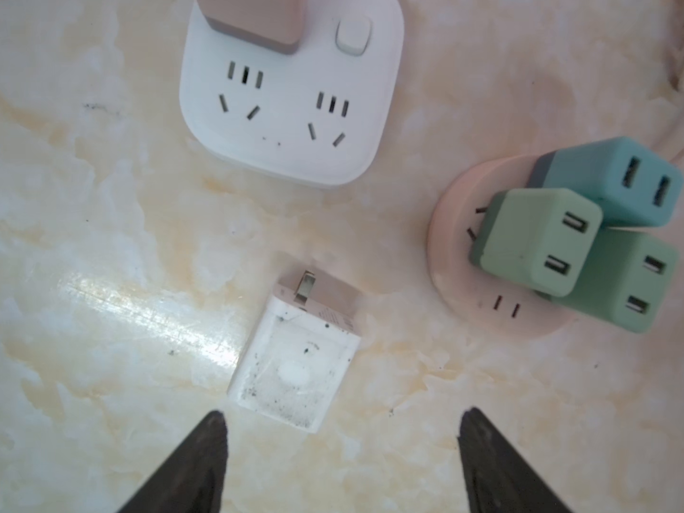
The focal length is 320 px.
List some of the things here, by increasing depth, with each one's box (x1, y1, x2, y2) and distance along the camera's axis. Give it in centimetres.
- green usb charger: [470, 189, 603, 296], 13.3 cm
- green usb charger: [550, 228, 678, 333], 14.0 cm
- white power adapter: [228, 272, 361, 433], 16.5 cm
- pink round power strip: [427, 155, 573, 339], 18.3 cm

